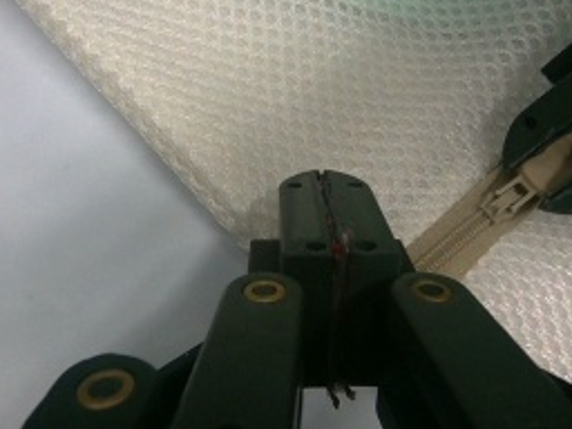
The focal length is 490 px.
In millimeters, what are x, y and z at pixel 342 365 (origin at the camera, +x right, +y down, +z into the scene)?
(9, 24, 80)

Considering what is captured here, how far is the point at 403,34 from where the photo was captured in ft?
0.45

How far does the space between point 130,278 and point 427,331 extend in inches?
2.83

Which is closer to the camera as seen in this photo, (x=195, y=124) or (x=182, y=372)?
(x=182, y=372)

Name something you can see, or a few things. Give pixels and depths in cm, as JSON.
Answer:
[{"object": "beige zipper", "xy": [472, 224], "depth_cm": 12.2}]

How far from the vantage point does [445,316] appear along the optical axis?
0.07 meters

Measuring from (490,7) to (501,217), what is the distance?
63mm

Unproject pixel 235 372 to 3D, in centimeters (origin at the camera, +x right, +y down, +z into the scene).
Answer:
(-0.6, 1.8, 5.7)

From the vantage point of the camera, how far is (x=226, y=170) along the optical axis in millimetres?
119

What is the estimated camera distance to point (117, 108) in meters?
0.12

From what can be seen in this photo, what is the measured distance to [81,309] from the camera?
0.11 meters

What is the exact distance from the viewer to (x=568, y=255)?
0.12m

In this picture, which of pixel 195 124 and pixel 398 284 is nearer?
pixel 398 284

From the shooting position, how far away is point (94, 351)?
105mm

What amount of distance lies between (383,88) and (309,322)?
77 millimetres

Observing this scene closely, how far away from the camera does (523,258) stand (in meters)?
0.12

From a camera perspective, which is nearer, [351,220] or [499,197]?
[351,220]

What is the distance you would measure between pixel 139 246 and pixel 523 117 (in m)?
0.10
